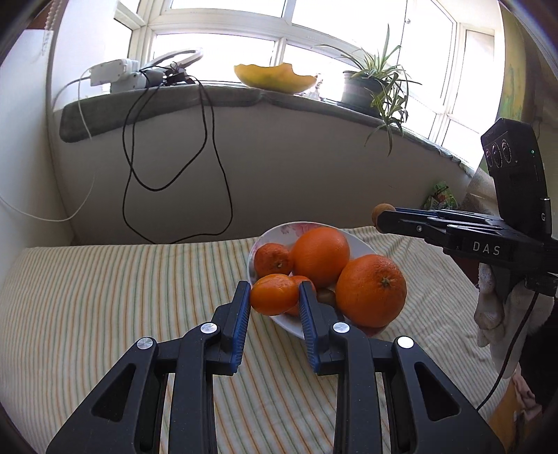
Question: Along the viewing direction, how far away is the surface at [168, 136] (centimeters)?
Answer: 33.1 centimeters

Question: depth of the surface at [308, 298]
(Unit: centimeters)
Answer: 9.9 centimeters

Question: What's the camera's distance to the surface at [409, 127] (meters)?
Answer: 1.368 meters

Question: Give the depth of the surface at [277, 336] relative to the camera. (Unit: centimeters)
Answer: 19.3 centimeters

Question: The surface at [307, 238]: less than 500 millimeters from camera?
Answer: yes

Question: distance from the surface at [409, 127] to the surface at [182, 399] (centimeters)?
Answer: 196.9 centimeters

